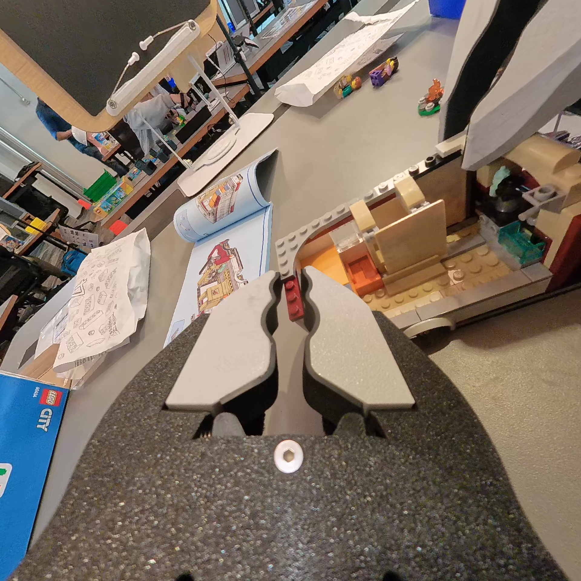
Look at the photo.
(1) which of pixel (192, 8) and pixel (203, 323) does the camera see from farther away
Solution: Pixel (192, 8).
(2) which of pixel (309, 350) and pixel (397, 223) does the camera see from farther away
Solution: Pixel (397, 223).
(3) which of pixel (534, 239) and pixel (131, 86) does the camera see from farther away
Solution: Pixel (131, 86).
